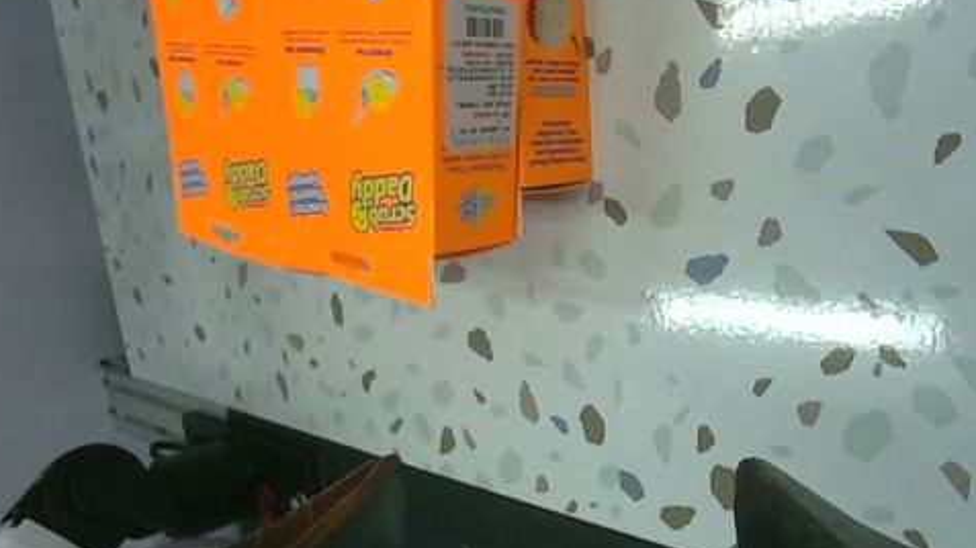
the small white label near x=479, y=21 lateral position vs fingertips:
left by 0.03 m
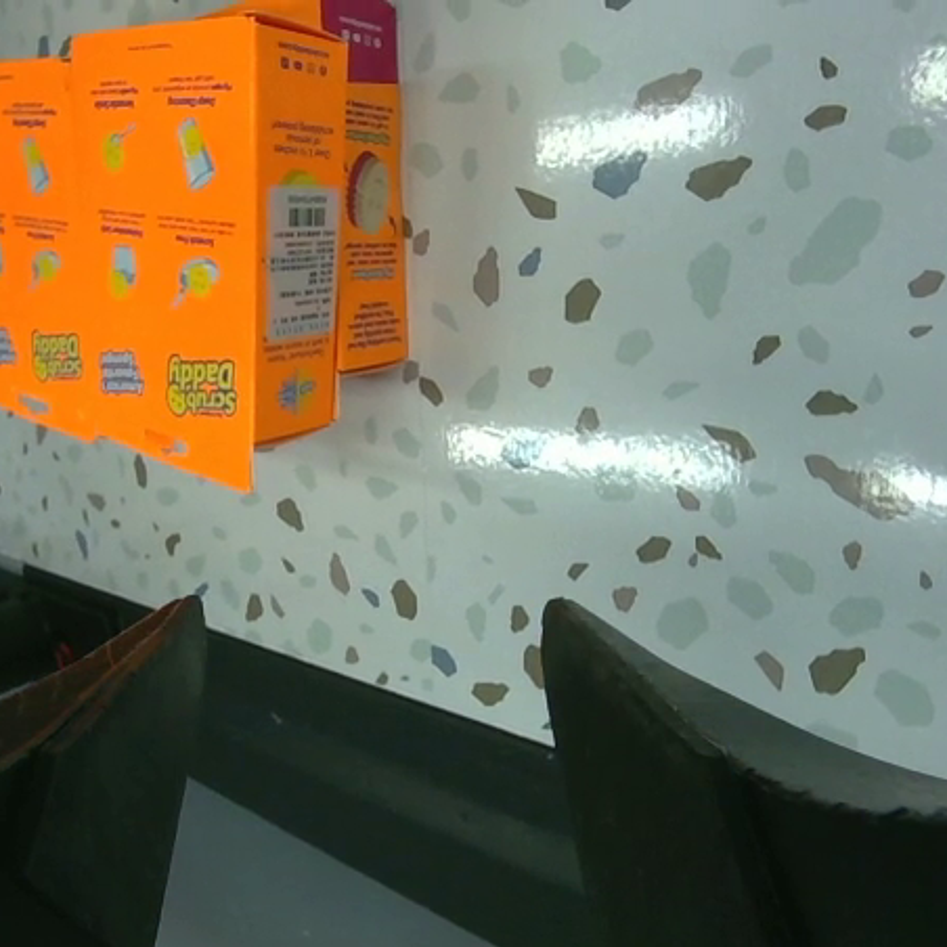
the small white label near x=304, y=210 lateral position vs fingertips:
left by 0.02 m
